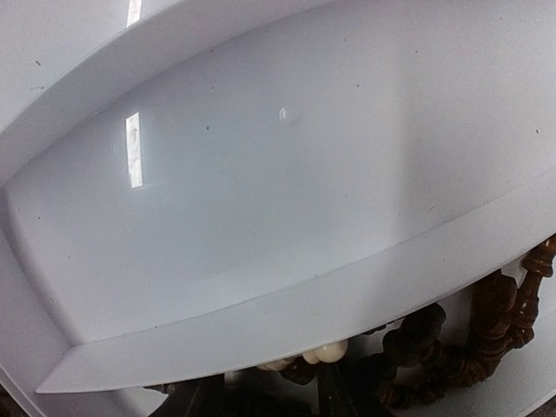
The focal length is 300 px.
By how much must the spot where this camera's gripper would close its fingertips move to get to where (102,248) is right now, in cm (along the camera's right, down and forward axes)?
(-6.0, -3.8, 0.1)

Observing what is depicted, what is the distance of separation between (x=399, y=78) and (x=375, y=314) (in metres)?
0.07

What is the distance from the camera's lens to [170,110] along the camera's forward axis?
0.08m

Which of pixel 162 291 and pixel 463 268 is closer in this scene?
pixel 463 268

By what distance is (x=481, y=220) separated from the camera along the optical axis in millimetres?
82

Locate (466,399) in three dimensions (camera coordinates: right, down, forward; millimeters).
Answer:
(80, 78, 86)

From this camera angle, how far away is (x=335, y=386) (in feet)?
0.23

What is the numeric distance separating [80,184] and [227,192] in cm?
5.3

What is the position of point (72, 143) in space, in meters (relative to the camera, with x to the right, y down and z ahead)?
(-0.068, -0.022, 0.085)

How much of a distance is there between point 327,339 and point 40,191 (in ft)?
0.36

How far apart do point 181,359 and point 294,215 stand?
0.185 feet

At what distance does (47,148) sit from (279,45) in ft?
0.29

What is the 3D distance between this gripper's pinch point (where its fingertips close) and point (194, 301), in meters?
0.03

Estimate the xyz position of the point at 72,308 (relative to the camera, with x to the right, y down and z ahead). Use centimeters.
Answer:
(-8.4, 4.3, 10.3)

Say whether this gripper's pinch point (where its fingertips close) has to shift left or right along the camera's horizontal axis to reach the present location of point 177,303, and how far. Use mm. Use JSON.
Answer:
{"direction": "left", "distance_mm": 33}

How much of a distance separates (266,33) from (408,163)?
0.06m

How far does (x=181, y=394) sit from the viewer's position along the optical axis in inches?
2.51

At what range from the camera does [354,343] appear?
94 millimetres

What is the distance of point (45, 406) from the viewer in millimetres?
85

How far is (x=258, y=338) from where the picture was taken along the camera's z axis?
0.08 meters

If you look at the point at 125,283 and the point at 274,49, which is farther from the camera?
the point at 125,283

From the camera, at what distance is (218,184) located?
0.288 ft

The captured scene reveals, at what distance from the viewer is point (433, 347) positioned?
0.297 ft

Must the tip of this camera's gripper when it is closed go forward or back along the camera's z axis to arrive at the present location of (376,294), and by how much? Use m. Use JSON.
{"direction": "back", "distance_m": 0.018}

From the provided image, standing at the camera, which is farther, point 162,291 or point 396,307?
point 162,291
